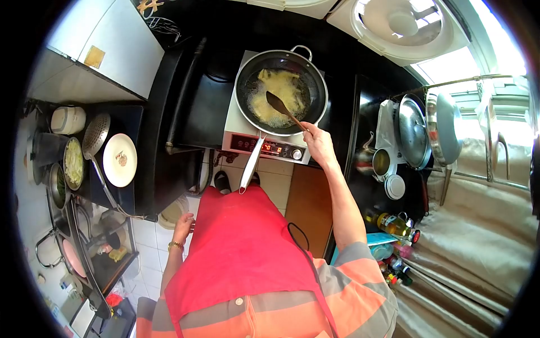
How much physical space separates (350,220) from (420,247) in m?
0.606

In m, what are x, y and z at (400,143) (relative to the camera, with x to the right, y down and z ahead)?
(0.535, -0.140, 0.623)

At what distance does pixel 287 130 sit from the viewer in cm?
63.5

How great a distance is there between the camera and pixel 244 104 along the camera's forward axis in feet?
1.906

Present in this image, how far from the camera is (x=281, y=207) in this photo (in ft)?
5.215

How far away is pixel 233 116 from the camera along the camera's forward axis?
60.0 centimetres

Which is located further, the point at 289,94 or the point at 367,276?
the point at 289,94

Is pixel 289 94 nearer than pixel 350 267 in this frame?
No

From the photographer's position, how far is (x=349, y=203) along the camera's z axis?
0.423 metres

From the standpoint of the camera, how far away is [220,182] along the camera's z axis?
4.403 ft

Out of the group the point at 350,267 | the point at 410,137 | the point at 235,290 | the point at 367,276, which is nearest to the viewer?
the point at 235,290

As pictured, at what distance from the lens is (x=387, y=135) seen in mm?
683

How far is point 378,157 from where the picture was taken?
2.216ft

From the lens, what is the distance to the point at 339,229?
0.427 m

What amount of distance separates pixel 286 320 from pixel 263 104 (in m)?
0.618

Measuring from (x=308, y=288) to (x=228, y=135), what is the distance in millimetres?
560

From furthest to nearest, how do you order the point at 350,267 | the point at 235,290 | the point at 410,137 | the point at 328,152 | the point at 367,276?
the point at 410,137, the point at 328,152, the point at 350,267, the point at 367,276, the point at 235,290

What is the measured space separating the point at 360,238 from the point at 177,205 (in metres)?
1.209

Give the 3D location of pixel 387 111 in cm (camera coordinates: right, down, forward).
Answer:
(47.5, -28.0, 61.3)

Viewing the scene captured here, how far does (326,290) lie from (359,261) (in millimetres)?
112

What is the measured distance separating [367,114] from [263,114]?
0.512 meters

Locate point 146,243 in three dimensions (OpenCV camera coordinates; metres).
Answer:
(-1.352, 0.698, 1.264)
